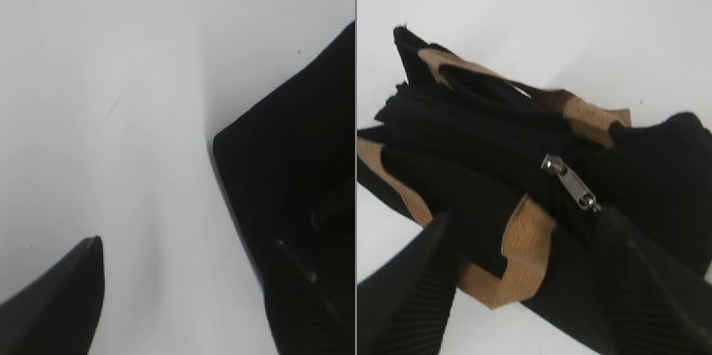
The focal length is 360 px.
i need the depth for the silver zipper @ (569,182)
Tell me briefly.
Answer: Roughly 19.0cm.
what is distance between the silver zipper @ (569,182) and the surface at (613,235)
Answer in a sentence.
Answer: I get 9.0cm.
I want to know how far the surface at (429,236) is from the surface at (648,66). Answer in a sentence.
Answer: My estimate is 31.6cm.
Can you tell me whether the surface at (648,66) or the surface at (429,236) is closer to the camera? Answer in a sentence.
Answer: The surface at (429,236) is nearer.
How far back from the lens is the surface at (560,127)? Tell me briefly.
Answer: Looks like 20.4cm.
